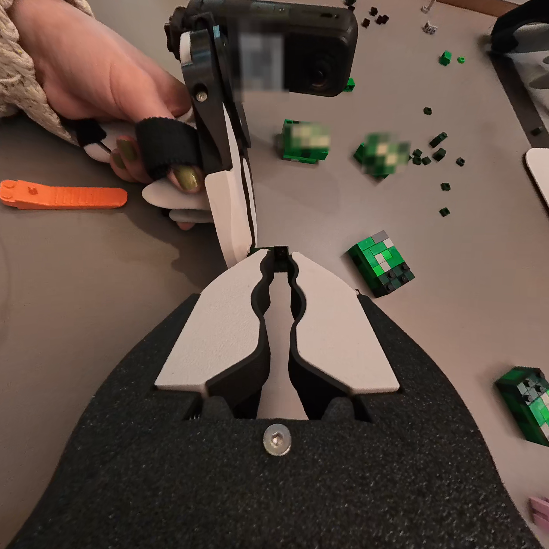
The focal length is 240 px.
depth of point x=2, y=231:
6.5 inches
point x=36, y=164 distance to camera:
7.2 inches
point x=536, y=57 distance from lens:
15.2 inches
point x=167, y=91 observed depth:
5.7 inches
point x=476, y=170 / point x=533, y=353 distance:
8.1 inches
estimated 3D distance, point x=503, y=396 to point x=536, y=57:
21.7 inches
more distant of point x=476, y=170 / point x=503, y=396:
Point x=476, y=170
